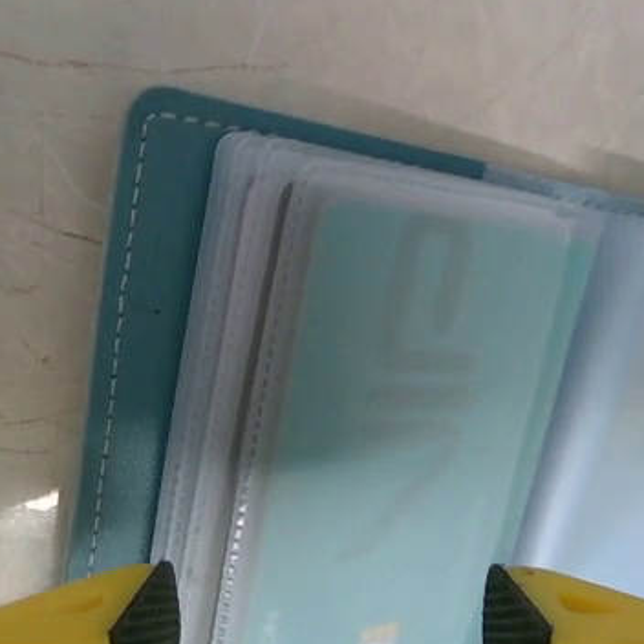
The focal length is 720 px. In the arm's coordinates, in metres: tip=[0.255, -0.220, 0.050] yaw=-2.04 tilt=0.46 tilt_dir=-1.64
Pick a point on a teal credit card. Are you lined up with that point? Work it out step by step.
Teal credit card: pixel (392, 476)
Going straight down, the gripper lands at: (273, 523)
Gap right in the image: about 0.021 m
Gap up in the image: about 0.004 m
Image right, in the arm's axes = (cos(yaw), sin(yaw)) = (cos(-2.04), sin(-2.04)) = (-0.452, -0.892)
Image up, in the arm's axes = (-sin(yaw), cos(yaw)) = (0.892, -0.452)
Move = gap right * image right + gap up * image up = 0.021 * (-0.452, -0.892) + 0.004 * (0.892, -0.452) = (-0.006, -0.021) m
New position = tip + move = (0.255, -0.220) + (-0.006, -0.021) = (0.249, -0.241) m
Length of the move = sqrt((-0.006)^2 + (-0.021)^2) = 0.022 m
Lined up (within 0.02 m)? 0.022 >= 0.02, so no
